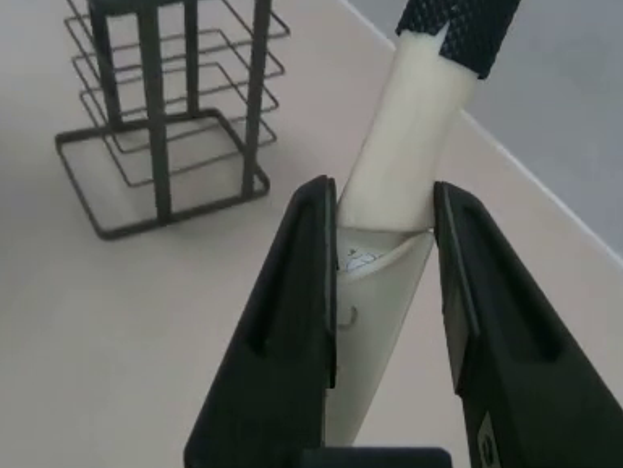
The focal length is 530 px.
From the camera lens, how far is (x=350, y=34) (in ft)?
2.372

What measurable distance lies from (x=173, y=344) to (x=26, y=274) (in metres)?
0.119

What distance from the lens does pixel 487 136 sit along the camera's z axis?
595 mm

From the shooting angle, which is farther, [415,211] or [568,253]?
[568,253]

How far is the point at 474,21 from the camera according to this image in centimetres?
9.5

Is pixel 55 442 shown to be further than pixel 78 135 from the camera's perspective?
No

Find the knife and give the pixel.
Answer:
[408, 165]

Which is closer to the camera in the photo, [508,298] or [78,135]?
[508,298]

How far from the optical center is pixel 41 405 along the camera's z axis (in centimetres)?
34.4

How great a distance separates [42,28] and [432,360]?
1.814 ft

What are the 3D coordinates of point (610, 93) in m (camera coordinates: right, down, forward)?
(0.281, -0.132, 0.471)

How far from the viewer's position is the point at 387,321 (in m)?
0.115

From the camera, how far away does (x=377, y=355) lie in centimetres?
11.9

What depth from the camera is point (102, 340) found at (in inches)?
15.10

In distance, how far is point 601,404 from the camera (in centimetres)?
6.9

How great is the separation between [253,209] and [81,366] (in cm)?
20.5

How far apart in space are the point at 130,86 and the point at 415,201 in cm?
53.7

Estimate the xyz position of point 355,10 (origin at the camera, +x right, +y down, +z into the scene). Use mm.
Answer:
(61, -307, 711)
